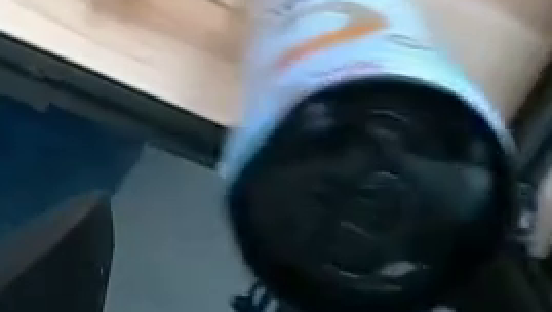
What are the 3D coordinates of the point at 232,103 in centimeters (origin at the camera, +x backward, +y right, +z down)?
(-28.8, -1.8, -2.3)

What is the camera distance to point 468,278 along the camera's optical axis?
0.134 m

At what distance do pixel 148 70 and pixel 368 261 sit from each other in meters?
0.175

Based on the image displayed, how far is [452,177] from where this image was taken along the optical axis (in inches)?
4.95

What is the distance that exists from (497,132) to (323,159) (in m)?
0.033

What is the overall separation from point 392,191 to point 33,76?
204mm

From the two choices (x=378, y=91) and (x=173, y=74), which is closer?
(x=378, y=91)

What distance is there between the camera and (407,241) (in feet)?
0.428

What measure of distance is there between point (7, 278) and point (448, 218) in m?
0.083

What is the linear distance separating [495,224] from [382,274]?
24 mm

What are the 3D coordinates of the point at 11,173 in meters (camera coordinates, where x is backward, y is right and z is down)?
(-0.765, -0.301, 0.019)

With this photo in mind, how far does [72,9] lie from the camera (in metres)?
0.268

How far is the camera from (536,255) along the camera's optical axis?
0.293 m

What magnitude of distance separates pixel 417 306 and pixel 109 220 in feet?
0.214

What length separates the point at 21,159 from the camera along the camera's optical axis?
0.779 metres

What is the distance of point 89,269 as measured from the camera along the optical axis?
9.6 centimetres

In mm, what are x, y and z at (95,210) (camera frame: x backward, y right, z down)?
(-99, -26, 8)

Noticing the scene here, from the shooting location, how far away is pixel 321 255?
0.132 meters

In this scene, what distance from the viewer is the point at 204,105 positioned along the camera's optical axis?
0.289m
